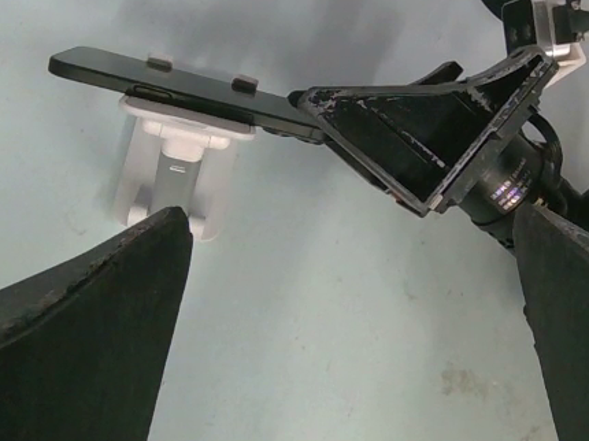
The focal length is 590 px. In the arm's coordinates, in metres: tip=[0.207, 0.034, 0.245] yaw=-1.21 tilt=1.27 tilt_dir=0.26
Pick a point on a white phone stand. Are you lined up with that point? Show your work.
White phone stand: at (177, 174)
Going straight down, the gripper lands at: (229, 309)
Error right in the picture ≈ -0.040 m
Error up in the picture ≈ 0.063 m
Picture right, in the arm's axes = (cos(yaw), sin(yaw)) = (cos(-1.21), sin(-1.21)) = (0.353, -0.936)
Picture up, in the arm's axes = (-sin(yaw), cos(yaw)) = (0.936, 0.353)
Move = error right × picture right + error up × picture up = -0.040 × (0.353, -0.936) + 0.063 × (0.936, 0.353) = (0.045, 0.060) m
New position = tip + move = (0.207, 0.034) + (0.045, 0.060) = (0.252, 0.094) m
Length of the move = √(0.045² + 0.060²) = 0.075 m
Lined up (within 0.02 m)? 0.075 ≥ 0.02, so no
